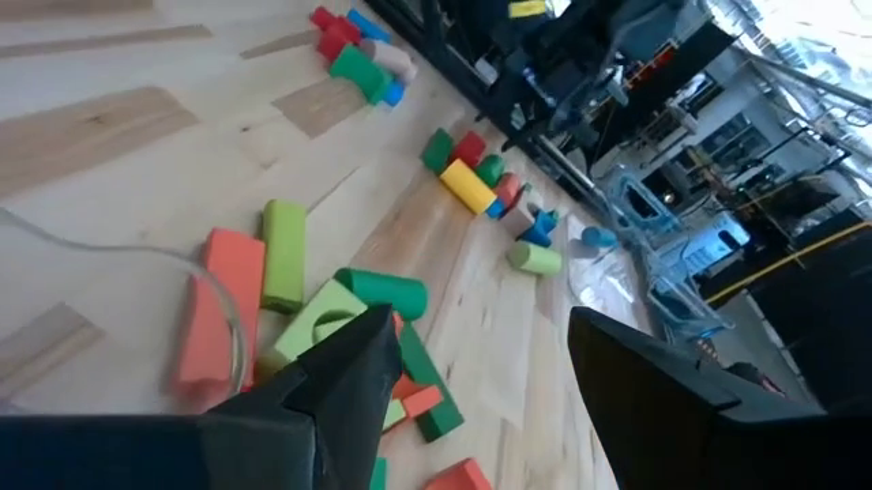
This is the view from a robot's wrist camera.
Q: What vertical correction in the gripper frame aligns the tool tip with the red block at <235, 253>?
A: Move the gripper 3.2 centimetres down.
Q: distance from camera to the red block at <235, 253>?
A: I'd estimate 23.7 centimetres.
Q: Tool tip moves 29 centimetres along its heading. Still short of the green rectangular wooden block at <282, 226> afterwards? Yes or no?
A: No
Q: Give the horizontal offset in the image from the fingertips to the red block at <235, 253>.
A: Close to 12.5 centimetres left.
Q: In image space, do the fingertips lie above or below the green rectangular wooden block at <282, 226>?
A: In the camera image, the fingertips are below the green rectangular wooden block at <282, 226>.
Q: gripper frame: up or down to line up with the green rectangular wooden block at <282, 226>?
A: The gripper should go down.
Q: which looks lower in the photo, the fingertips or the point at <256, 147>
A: In the photo, the fingertips appear lower than the point at <256, 147>.
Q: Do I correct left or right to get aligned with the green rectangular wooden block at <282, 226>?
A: Left, that's it.
